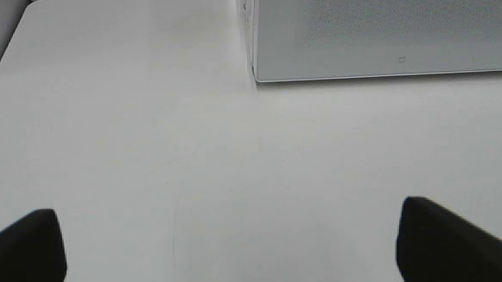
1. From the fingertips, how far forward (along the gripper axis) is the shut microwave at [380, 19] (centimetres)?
In the pointing direction, the distance still to close between the jaws and the shut microwave at [380, 19] is 38.7 cm.
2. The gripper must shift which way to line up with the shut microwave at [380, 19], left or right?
To line up with the shut microwave at [380, 19], the gripper must shift right.
